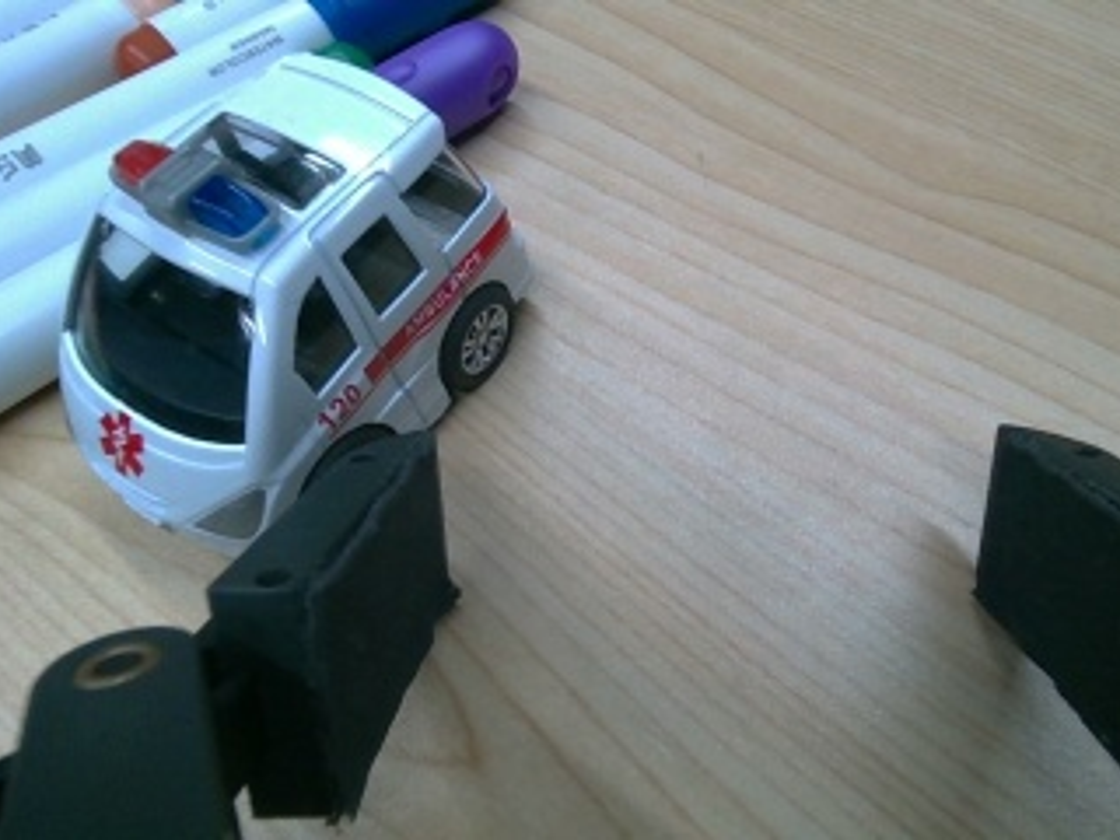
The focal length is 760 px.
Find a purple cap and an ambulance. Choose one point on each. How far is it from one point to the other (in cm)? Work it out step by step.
Purple cap: at (456, 71), depth ≈ 13.9 cm
Ambulance: at (281, 278), depth ≈ 8.5 cm
Offset across the image ≈ 4.8 cm
Depth offset = 13.9 - 8.5 = 5.4 cm
Total distance = sqrt(offset across the image^2 + depth offset^2) = sqrt(4.8^2 + 5.4^2) = 7.2 cm
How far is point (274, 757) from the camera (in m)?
0.061
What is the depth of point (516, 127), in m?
0.150
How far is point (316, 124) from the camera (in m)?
0.096
